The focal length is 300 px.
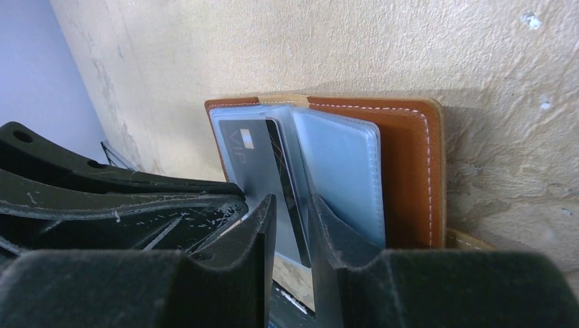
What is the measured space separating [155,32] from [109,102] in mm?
292

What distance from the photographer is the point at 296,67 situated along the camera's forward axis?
0.424 ft

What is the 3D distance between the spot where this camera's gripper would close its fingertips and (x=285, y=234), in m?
0.03

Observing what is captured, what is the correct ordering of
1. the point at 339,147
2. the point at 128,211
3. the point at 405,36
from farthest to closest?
the point at 128,211, the point at 339,147, the point at 405,36

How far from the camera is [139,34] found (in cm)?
25.3

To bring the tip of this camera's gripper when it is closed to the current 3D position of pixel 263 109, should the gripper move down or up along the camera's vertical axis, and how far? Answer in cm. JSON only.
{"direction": "up", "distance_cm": 4.4}

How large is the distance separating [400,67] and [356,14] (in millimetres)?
24

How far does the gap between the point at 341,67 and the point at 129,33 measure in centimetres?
25.0

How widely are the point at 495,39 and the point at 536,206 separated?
0.05m

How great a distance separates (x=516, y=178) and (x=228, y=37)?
14.4 cm

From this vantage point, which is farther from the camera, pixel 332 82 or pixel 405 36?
pixel 332 82

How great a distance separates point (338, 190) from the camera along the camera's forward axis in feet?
0.41

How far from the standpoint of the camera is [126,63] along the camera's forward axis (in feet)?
1.02

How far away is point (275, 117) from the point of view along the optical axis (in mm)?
137

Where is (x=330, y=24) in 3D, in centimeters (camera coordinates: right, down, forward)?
(1.3, -5.3, 10.8)

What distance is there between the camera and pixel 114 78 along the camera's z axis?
1.234 ft

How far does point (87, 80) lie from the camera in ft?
1.76

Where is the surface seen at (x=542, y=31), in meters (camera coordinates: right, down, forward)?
(0.056, -0.031, 0.067)

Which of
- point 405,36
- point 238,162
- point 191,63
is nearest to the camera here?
point 405,36

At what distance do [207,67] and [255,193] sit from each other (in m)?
0.09

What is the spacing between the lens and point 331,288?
6.7 cm

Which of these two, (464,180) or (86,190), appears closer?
(464,180)

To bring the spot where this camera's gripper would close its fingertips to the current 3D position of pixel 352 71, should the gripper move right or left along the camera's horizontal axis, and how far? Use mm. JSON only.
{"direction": "right", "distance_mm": 23}

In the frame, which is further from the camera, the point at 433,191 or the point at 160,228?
the point at 160,228

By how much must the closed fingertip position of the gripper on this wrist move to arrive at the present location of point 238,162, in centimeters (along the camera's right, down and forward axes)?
(-3.2, -1.9, 2.5)

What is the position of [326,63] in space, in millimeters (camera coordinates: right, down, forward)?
(12, -42, 116)

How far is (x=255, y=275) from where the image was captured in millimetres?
78
